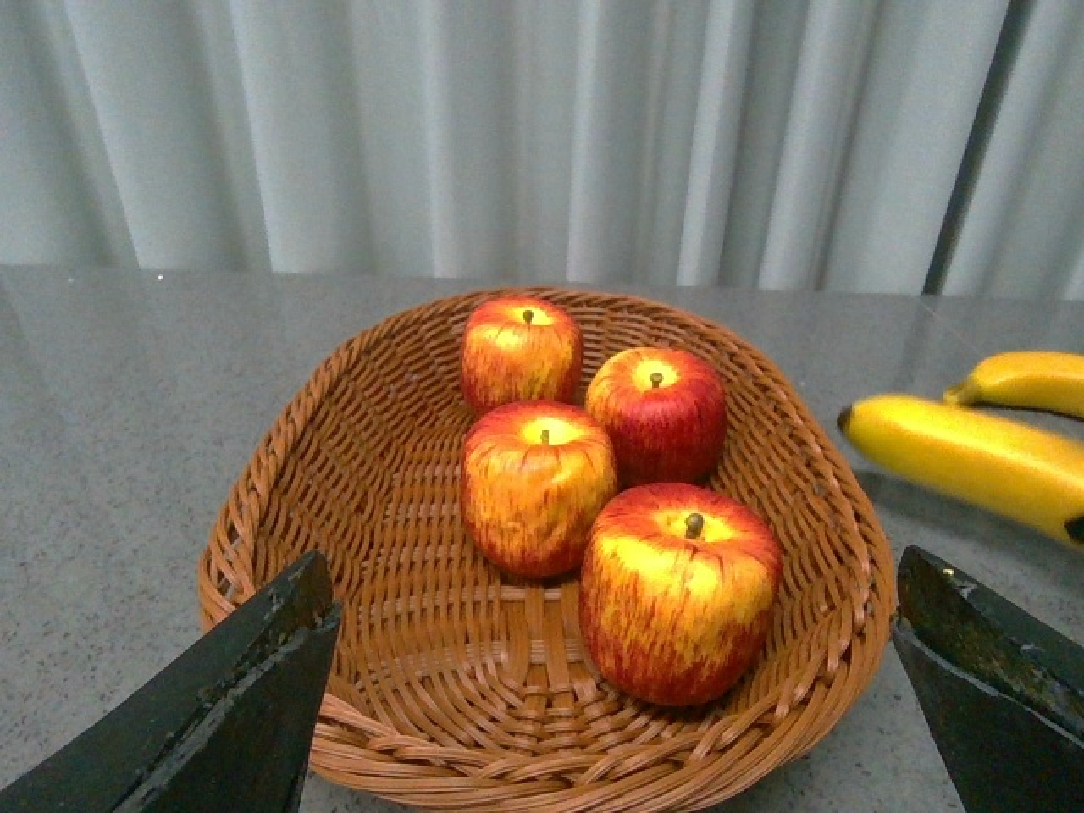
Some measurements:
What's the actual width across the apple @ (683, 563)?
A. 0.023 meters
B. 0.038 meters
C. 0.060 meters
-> C
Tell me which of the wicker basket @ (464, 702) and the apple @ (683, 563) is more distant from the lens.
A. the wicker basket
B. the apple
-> A
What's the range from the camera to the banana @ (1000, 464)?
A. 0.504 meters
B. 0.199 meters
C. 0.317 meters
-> C
